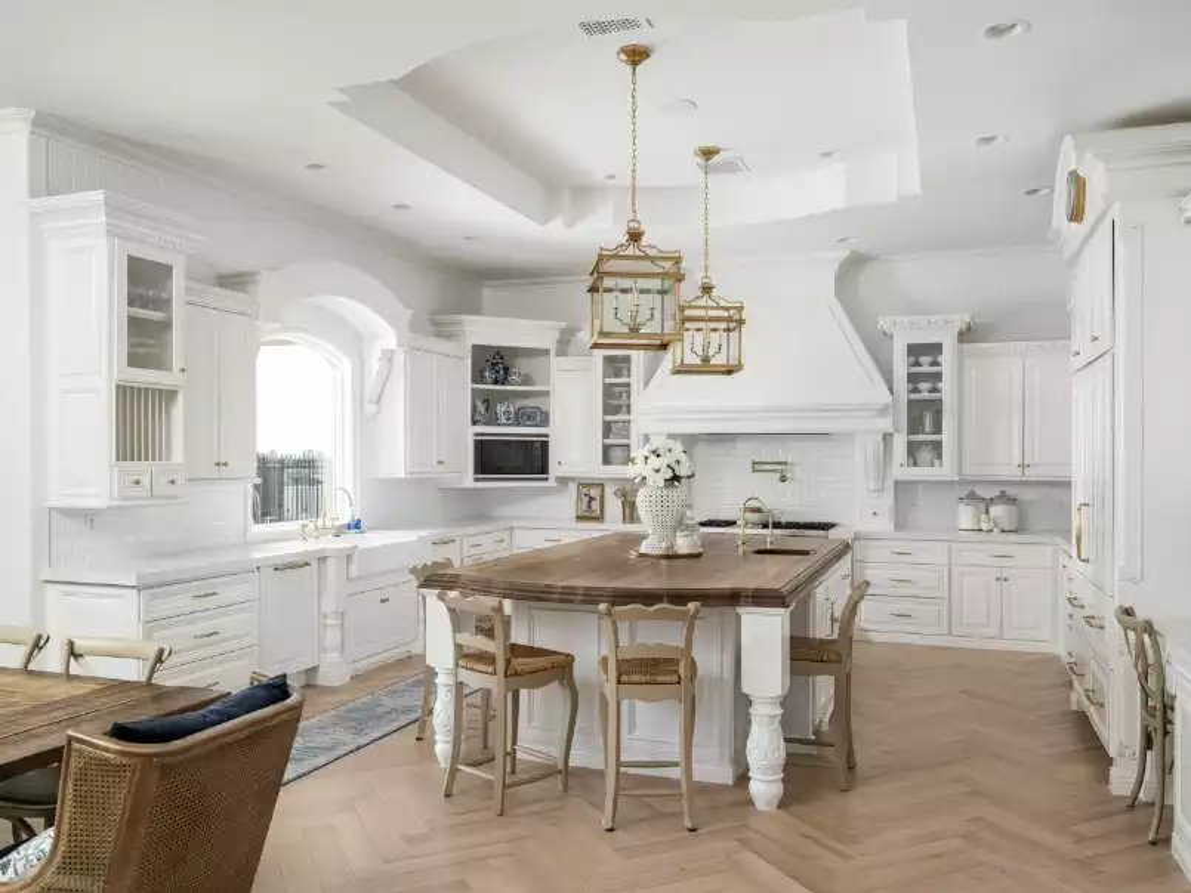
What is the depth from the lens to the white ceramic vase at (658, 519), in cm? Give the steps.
Opposite edges: (661, 485), (661, 553)
True span parallel to the image plane: about 33.9 cm
Span in the image = 553 - 485 = 68 px
Focal length: about 1020 px
Depth = focal length * true span / span in the image = 1020 * 33.9 / 68 = 508.5 cm
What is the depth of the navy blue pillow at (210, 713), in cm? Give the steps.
Opposite edges: (112, 738), (289, 686)
True span parallel to the image plane: about 40.5 cm
Span in the image = sqrt((289 - 112)^2 + (738 - 686)^2) = 184 px
Depth = focal length * true span / span in the image = 1020 * 40.5 / 184 = 224.5 cm
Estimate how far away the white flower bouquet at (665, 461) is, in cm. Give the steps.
Opposite edges: (628, 466), (693, 466)
True span parallel to the image plane: about 31.1 cm
Span in the image = 693 - 628 = 65 px
Depth = focal length * true span / span in the image = 1020 * 31.1 / 65 = 488.0 cm
